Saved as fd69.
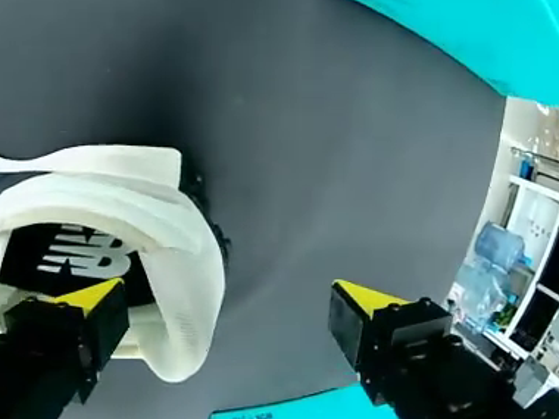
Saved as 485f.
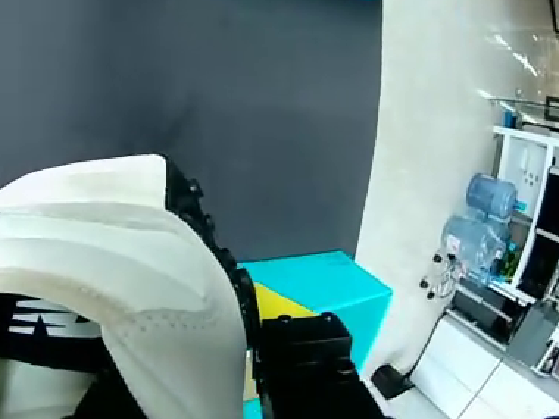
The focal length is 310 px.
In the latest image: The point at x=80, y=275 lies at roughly 6.0 cm from the camera.
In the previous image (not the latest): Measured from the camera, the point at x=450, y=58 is 24.9 cm away.
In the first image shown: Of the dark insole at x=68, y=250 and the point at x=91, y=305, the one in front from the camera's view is the point at x=91, y=305.
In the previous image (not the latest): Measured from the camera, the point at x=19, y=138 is 13.2 cm away.
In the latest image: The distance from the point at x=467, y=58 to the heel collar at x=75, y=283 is 236.2 cm.
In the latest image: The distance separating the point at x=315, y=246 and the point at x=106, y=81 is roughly 38.6 cm.
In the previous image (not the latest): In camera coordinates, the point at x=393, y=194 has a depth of 26.9 cm.
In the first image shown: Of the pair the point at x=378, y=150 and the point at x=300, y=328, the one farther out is the point at x=300, y=328.
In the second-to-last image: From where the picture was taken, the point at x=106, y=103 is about 14.9 cm away.
